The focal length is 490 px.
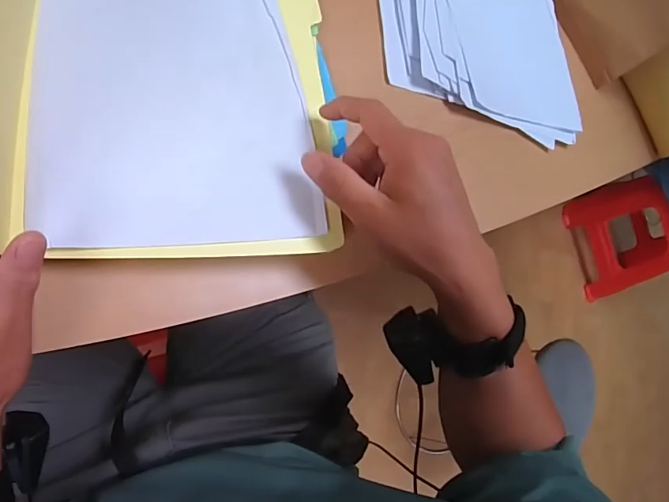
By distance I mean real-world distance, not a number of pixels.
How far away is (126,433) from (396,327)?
26.8 centimetres

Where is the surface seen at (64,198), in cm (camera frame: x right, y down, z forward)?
(-16.9, -3.1, 27.2)

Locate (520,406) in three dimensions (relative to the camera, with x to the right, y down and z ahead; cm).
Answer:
(15.4, 12.5, 35.7)

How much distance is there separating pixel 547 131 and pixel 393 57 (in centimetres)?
22.1

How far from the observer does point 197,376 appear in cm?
51.7

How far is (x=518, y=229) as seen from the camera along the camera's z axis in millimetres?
1717

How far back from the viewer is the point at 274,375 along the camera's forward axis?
0.52 metres

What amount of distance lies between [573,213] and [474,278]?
1.73 meters

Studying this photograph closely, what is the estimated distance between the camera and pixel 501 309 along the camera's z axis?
335 millimetres

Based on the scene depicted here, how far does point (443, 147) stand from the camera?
0.32 meters

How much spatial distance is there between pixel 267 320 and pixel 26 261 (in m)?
0.37

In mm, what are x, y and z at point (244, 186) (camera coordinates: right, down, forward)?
(-61, -44, 324)

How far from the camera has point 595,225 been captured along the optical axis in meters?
1.77

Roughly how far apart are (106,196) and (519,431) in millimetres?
358

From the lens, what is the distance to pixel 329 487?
365 mm

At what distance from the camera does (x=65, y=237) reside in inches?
10.54

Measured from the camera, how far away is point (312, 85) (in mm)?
368
